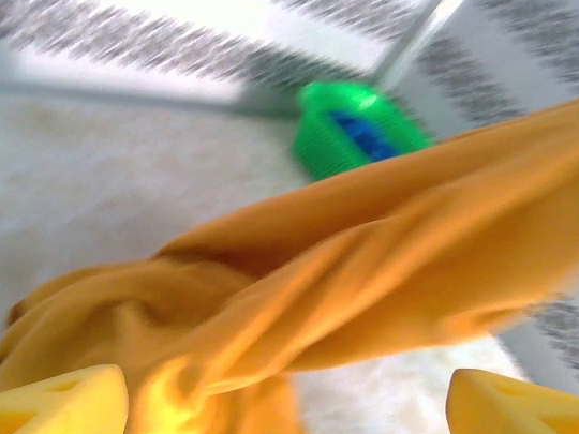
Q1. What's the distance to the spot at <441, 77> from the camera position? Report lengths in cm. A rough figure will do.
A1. 78 cm

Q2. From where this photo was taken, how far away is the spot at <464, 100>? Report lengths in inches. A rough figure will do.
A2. 30 in

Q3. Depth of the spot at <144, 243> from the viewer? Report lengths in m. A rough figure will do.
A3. 0.42 m

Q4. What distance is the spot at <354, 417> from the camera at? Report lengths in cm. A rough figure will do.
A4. 43 cm

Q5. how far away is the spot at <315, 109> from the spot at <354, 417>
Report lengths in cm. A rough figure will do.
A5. 40 cm

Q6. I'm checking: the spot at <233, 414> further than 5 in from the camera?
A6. Yes

